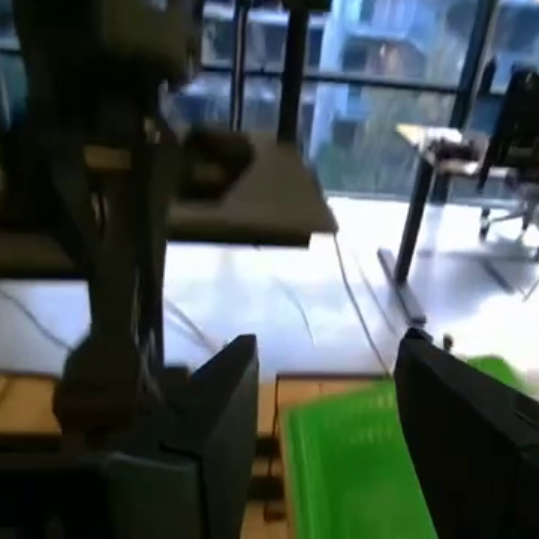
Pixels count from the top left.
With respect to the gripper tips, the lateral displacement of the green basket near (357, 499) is 3.8 centimetres to the right.
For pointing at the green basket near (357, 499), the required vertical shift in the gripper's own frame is down.
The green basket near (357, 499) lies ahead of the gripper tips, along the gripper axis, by 16.9 centimetres.
